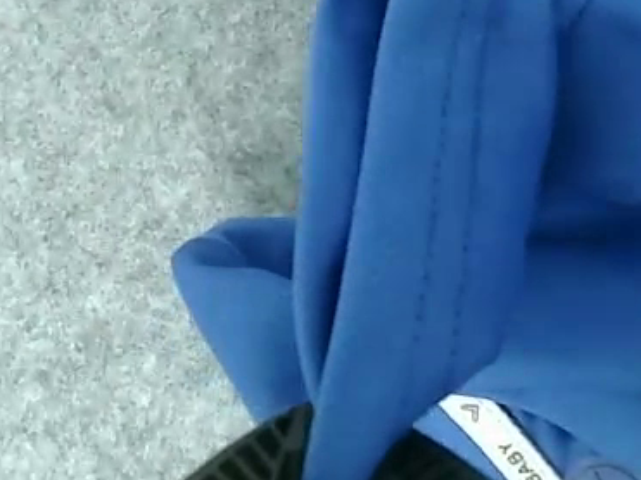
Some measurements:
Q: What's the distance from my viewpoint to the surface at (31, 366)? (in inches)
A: Approx. 8.3in
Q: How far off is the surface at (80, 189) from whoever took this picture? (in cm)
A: Approx. 20.4cm
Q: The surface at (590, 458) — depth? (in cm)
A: Approx. 16.6cm
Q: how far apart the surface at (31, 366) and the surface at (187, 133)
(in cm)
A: Approx. 7.5cm
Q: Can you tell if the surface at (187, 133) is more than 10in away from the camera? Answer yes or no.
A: No
